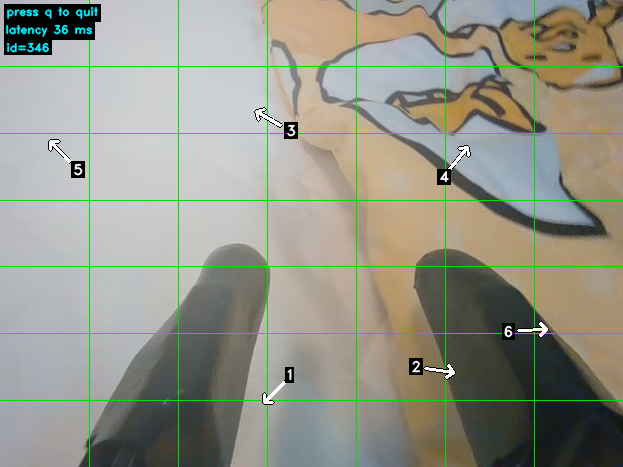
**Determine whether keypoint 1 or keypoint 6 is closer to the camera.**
Looking at keypoint 1 and keypoint 6, the camera sits closer to keypoint 6.

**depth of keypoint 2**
Keypoint 2 is at a depth of 87 mm.

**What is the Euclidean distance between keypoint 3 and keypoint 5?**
The actual distance between keypoint 3 and keypoint 5 is close to 141 mm.

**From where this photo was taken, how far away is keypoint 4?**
The image puts keypoint 4 at a depth of 170 mm.

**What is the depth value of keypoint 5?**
The camera is separated from keypoint 5 by 266 mm.

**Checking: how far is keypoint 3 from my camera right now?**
The camera's distance to keypoint 3 comes out to 287 mm.

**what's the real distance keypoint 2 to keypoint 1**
The real-world distance between keypoint 2 and keypoint 1 is approximately 103 mm.

